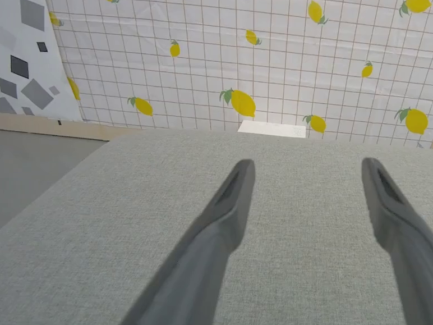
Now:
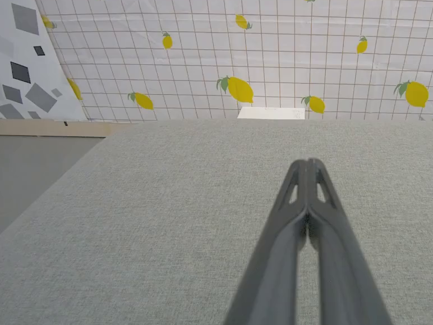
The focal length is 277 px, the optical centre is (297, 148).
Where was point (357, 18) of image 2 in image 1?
[364, 44]
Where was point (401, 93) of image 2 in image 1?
[402, 119]
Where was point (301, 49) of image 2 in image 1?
[307, 68]
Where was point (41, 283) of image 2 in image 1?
[39, 296]
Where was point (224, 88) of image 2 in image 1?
[227, 101]
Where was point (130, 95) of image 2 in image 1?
[130, 99]
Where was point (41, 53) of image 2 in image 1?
[44, 49]
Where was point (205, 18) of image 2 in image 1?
[216, 30]
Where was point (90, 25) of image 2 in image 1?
[97, 26]
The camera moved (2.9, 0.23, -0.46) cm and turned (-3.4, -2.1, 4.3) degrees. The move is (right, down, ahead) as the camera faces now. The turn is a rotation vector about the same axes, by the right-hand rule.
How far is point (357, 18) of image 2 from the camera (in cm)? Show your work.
Same point in image 1: (364, 44)
Lens distortion: small
Without the rotation = (364, 44) rotated by (3.4, 2.1, -4.3) degrees = (368, 18)
Disparity in x = 368 − 357 = 11 px
Pixels from centre = 368 − 297 = 71 px
Depth = (focal length × move right − pixels from centre × move ahead) ÷ disparity = (277 × 2.9 − 71 × (-0.46)) ÷ 11 = (803.3 − (-32.66)) ÷ 11 = 835.96 ÷ 11 = 76.0 cm
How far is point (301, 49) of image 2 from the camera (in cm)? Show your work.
Same point in image 1: (307, 68)
Lens distortion: small
Without the rotation = (307, 68) rotated by (3.4, 2.1, -4.3) degrees = (311, 49)
Disparity in x = 311 − 301 = 10 px
Pixels from centre = 311 − 297 = 14 px
Depth = (focal length × move right − pixels from centre × move ahead) ÷ disparity = (277 × 2.9 − 14 × (-0.46)) ÷ 10 = (803.3 − (-6.44)) ÷ 10 = 809.74 ÷ 10 = 81.0 cm
